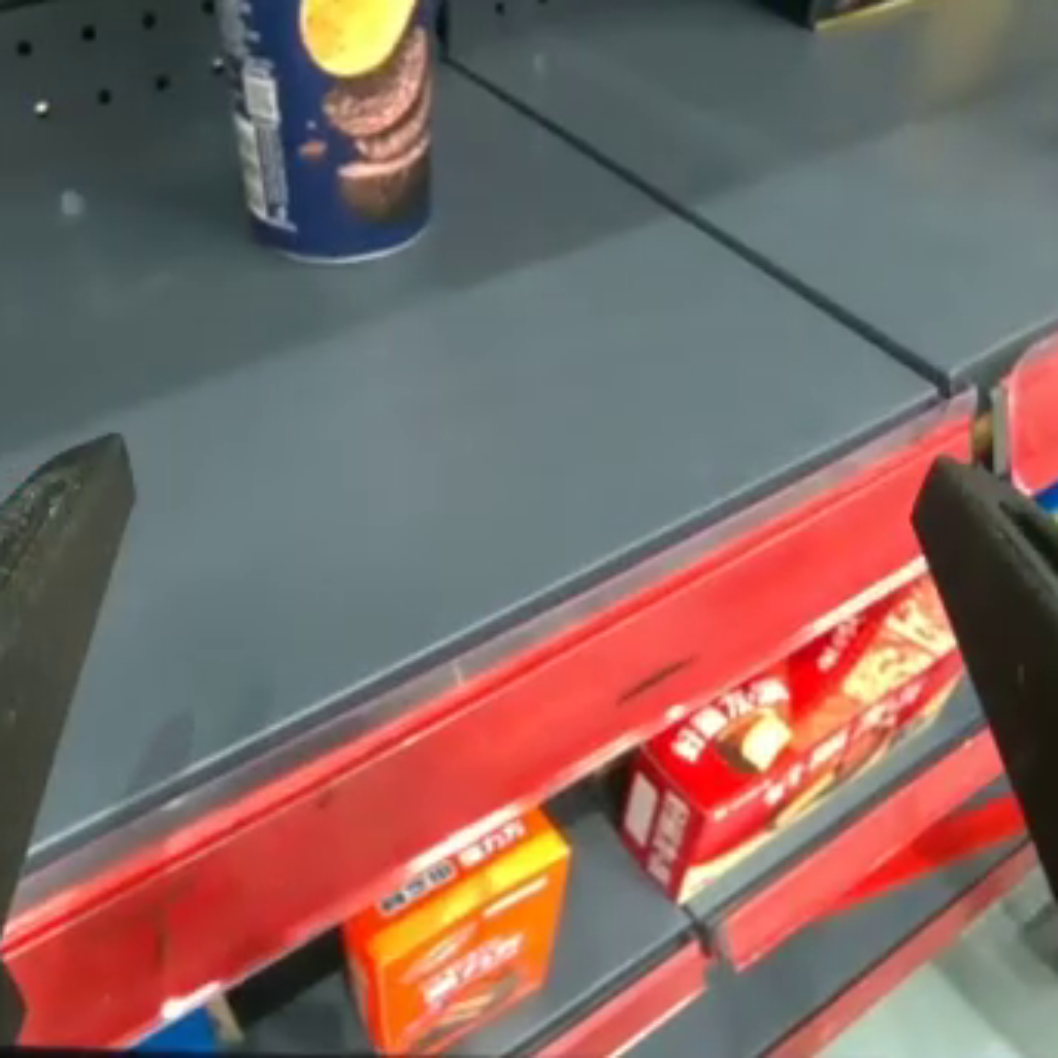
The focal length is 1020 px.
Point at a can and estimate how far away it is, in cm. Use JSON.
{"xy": [329, 29], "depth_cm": 26.5}
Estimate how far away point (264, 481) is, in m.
0.253
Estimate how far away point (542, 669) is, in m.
0.234
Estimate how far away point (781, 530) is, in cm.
26.1
